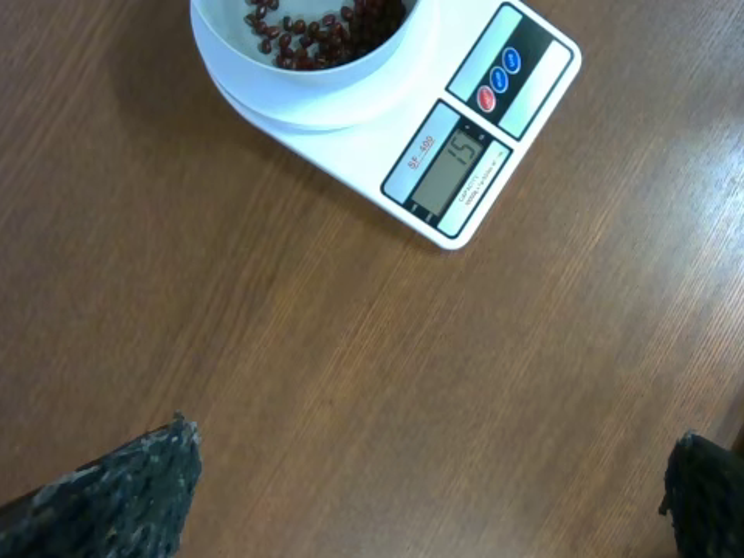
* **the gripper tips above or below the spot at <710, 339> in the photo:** Below.
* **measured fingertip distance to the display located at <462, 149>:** 241 millimetres.
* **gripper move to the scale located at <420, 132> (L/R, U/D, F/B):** Left: 12 millimetres, then up: 18 millimetres, then forward: 241 millimetres.
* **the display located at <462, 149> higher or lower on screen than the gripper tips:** Higher.
